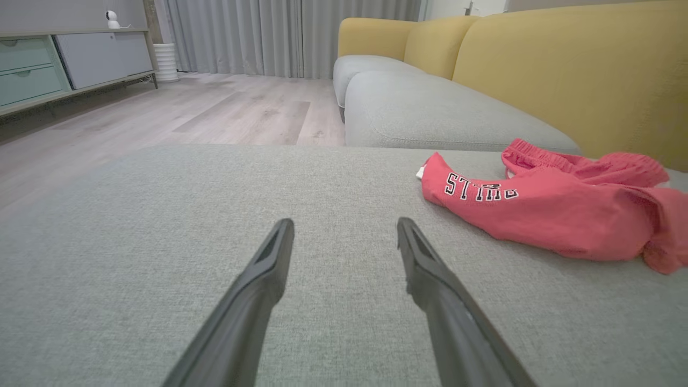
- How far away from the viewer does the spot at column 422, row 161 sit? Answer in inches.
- About 14.6 in.
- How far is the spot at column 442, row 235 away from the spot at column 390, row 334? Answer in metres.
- Around 0.104 m, point to point.
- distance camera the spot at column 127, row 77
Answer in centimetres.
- It's 203.0 cm away.
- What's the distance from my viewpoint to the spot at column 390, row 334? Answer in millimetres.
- About 158 mm.
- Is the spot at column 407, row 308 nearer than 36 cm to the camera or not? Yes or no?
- yes
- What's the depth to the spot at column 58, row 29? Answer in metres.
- It's 1.424 m away.
